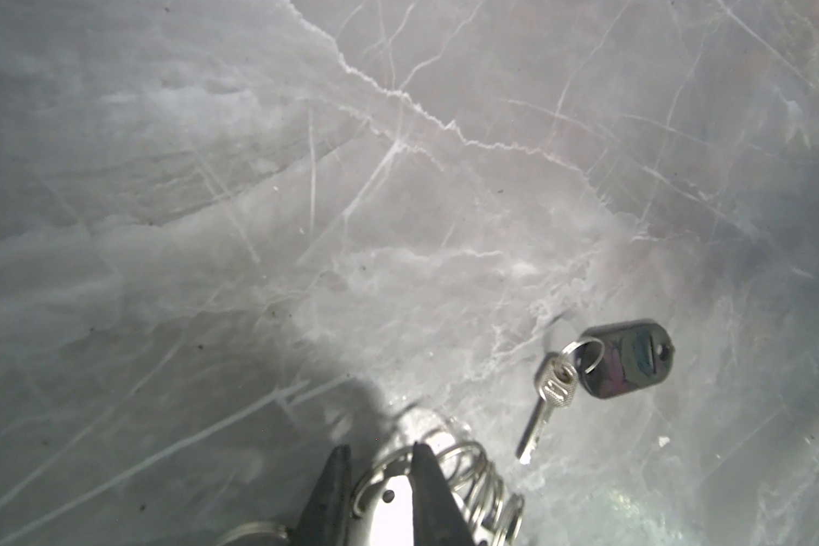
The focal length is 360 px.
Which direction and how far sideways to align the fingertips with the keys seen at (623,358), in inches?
right: 3.6
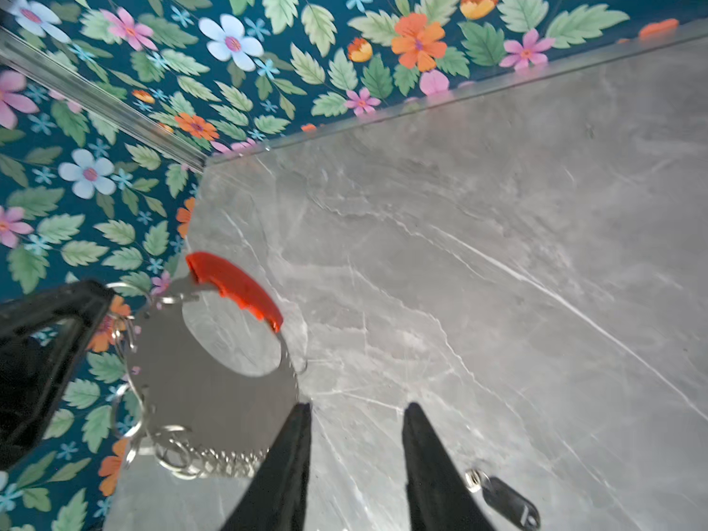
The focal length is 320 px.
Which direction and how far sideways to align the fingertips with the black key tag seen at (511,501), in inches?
right: 5.7
